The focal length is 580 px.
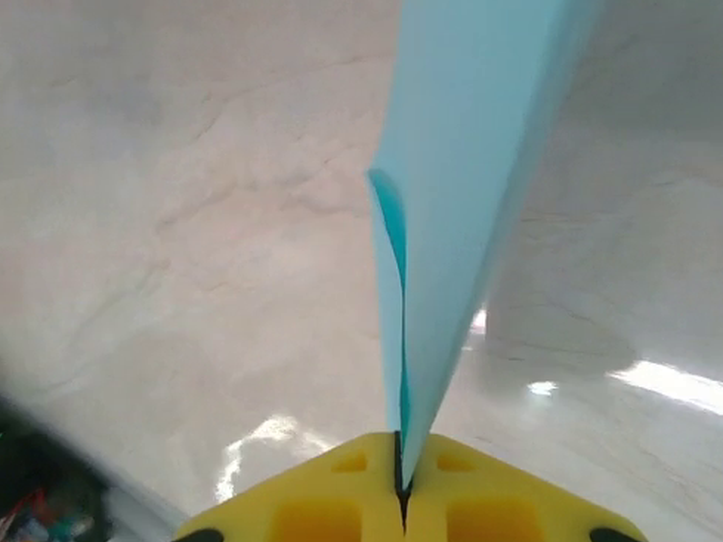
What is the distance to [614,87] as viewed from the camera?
0.146 meters

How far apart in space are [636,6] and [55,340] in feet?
1.212

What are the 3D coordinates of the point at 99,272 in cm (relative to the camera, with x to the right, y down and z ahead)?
(-14.1, 0.1, 32.3)

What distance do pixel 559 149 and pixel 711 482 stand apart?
0.340 ft

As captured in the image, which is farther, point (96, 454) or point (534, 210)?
point (96, 454)

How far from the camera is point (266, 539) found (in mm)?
65

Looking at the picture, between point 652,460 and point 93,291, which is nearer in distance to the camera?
point 652,460

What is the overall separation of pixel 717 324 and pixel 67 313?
34.1cm

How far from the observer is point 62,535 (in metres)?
0.428

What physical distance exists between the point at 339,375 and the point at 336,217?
6.6cm

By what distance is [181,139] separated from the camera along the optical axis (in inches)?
9.99

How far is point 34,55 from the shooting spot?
0.995 feet

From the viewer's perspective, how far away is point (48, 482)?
0.421 metres

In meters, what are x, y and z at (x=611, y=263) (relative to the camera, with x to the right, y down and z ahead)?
(0.070, -0.002, 0.160)

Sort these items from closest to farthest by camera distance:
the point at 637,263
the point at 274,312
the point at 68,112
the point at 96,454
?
the point at 637,263 → the point at 274,312 → the point at 68,112 → the point at 96,454

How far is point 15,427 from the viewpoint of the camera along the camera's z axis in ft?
1.449

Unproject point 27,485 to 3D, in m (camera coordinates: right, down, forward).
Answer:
(-0.234, 0.150, 0.424)

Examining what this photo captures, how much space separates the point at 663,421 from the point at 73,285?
0.313 m

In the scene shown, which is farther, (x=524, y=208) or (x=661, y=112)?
(x=524, y=208)

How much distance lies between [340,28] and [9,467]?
0.391 metres

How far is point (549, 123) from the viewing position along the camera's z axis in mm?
156

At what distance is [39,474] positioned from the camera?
42.7 cm

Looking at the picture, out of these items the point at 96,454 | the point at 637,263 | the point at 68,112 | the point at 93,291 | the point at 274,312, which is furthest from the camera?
the point at 96,454
